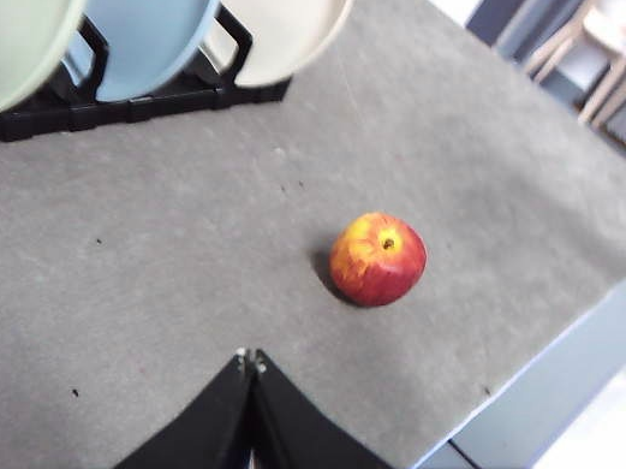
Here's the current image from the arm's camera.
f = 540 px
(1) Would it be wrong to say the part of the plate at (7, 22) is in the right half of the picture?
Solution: yes
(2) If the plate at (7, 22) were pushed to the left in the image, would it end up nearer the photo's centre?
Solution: no
